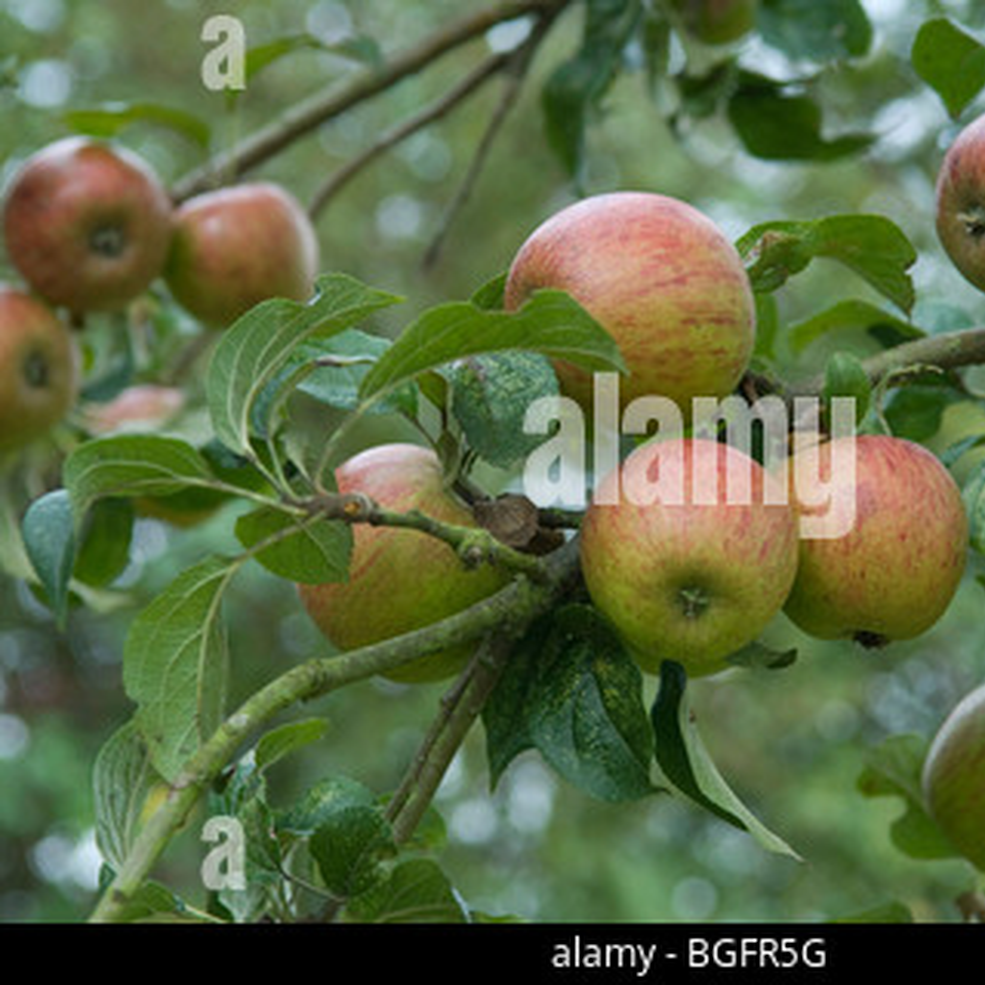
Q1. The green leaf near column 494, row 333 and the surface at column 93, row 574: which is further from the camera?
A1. surface at column 93, row 574

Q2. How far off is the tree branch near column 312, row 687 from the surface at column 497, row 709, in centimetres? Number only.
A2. 10.1

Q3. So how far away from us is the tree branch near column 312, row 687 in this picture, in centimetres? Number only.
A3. 62.0

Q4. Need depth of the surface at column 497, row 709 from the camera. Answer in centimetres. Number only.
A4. 71.0

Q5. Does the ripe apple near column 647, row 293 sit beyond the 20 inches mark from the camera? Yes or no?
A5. yes

